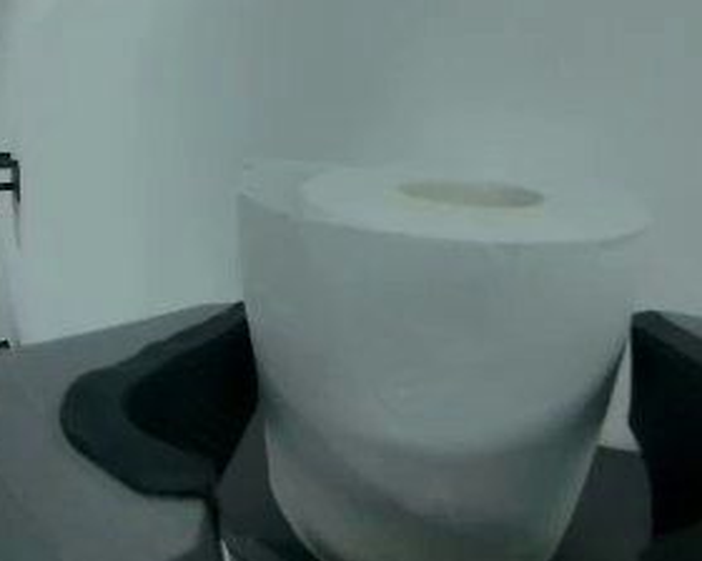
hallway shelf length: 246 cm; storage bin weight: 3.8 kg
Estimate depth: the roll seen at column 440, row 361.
0.064m.
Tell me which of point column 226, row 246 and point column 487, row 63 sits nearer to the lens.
Point column 487, row 63.
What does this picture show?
It shows a white paper roll standing upright between the dark jaws of a gripper, with a pale wall behind it.
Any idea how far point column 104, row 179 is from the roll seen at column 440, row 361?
0.419m.
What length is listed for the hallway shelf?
The hallway shelf is listed as 246 cm long.
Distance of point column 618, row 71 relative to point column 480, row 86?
0.052m.
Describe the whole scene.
A white roll of paper with a hole in its top stands upright in the middle of the view, with a dark gripper finger on each side. Below and around it is a dark grey surface, and behind it is a plain, pale wall. A small dark object is partly visible at the left edge.
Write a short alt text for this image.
A white paper roll between two dark gripper fingers.
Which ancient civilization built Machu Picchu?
Machu Picchu was built by the Inca.
